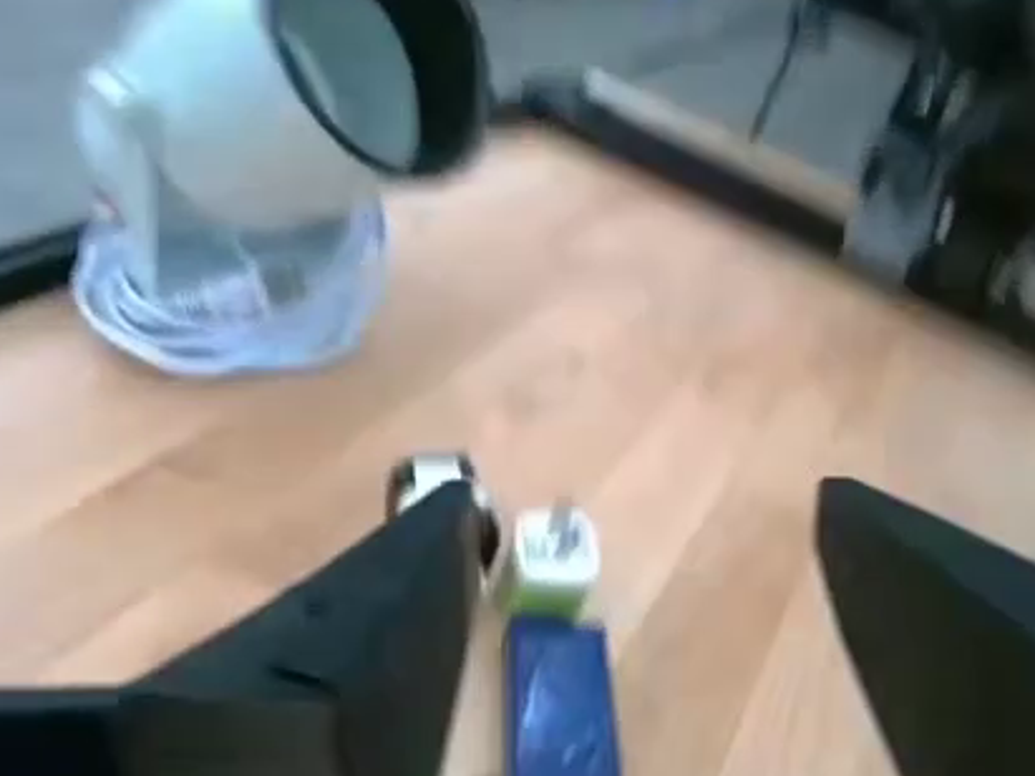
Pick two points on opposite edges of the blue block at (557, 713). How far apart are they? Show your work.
Real size ≈ 3.4 cm
Edge pixels: (507, 713), (613, 713)
Size in the image = 613 - 507 = 106 px
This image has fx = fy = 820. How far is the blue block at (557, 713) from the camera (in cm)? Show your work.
Distance from the camera = focal length · real size / size in the image = 820 · 3.4 / 106 = 26.3 cm
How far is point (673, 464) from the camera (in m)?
0.392
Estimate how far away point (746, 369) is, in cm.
47.6
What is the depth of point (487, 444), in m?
0.370
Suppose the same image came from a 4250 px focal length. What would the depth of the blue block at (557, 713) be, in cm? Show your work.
Distance from the camera = focal length · real size / size in the image = 4250 · 3.4 / 106 = 136.3 cm
